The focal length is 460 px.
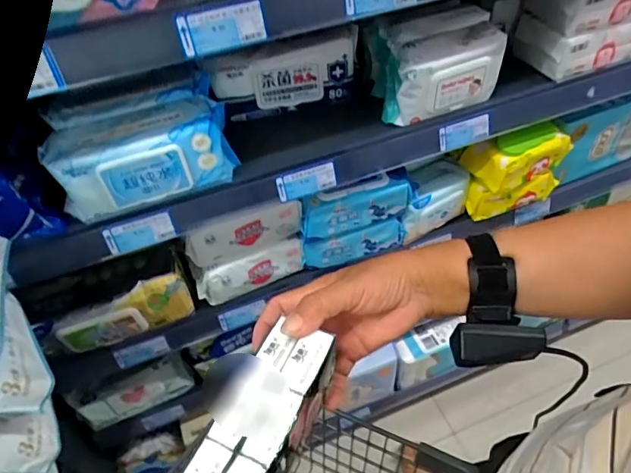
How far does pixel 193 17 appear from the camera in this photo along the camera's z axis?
1.429 ft

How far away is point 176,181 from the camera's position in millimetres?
560

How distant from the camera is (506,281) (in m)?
0.369

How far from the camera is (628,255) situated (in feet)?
1.126

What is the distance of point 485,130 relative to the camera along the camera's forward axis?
2.246 ft

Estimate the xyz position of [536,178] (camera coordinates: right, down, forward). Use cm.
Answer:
(38.5, -10.1, 80.8)

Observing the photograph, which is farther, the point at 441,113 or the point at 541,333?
the point at 441,113

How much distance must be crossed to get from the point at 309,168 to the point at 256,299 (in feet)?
0.897

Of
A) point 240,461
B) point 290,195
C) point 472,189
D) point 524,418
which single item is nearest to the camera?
point 240,461

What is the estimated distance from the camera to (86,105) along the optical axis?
0.576m

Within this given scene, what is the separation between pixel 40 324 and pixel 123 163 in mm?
298

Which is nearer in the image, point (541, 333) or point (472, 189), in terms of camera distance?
point (541, 333)

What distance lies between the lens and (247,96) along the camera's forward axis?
65.9 centimetres

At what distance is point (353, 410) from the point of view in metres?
1.165

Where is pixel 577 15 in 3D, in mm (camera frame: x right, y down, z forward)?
(343, -289, 608)

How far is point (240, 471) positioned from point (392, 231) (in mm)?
558

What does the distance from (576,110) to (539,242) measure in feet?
1.540

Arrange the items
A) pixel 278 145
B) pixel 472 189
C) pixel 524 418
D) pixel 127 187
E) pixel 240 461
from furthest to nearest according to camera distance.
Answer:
pixel 524 418 → pixel 472 189 → pixel 278 145 → pixel 127 187 → pixel 240 461

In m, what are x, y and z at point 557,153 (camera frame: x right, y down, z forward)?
(0.403, -0.138, 0.772)

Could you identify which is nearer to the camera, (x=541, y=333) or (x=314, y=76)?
(x=541, y=333)

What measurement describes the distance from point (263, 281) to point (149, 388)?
0.323m

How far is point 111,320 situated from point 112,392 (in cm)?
24.3

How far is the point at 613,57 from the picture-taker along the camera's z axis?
2.228 ft
